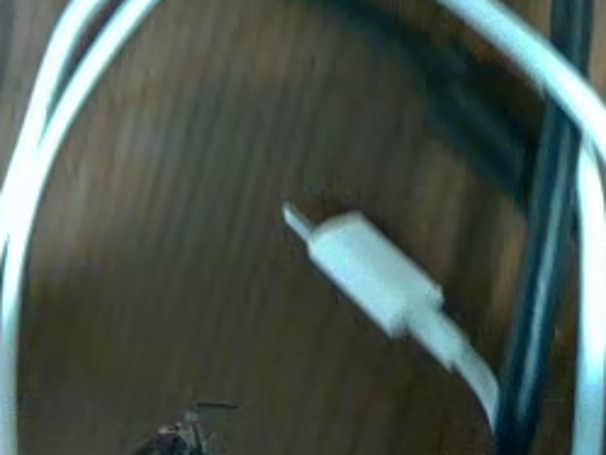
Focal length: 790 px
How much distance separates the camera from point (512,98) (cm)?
10.2 cm
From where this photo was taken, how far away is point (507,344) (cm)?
9.8 cm
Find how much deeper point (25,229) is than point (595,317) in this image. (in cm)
6.1 cm
